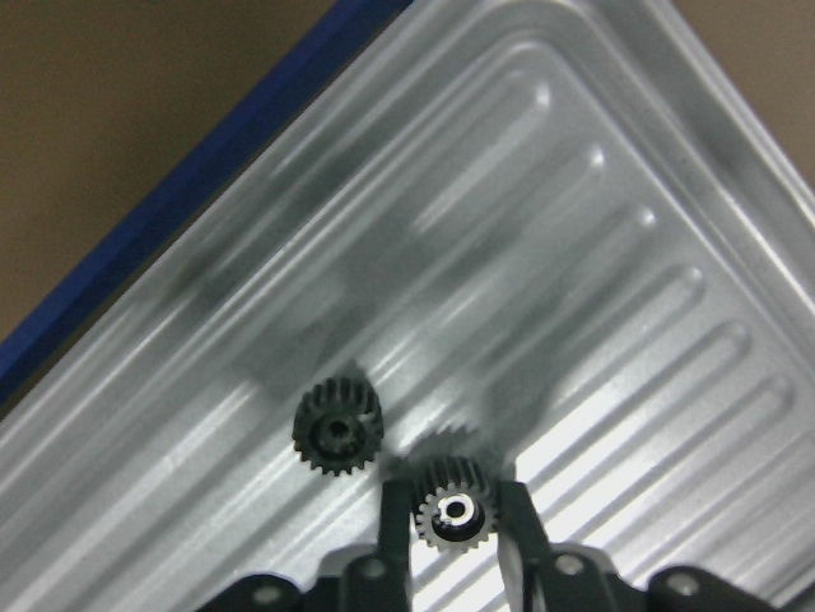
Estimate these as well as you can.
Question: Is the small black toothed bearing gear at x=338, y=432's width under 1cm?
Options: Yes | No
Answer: No

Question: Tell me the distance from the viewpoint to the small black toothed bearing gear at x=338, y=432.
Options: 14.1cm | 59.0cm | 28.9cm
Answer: 14.1cm

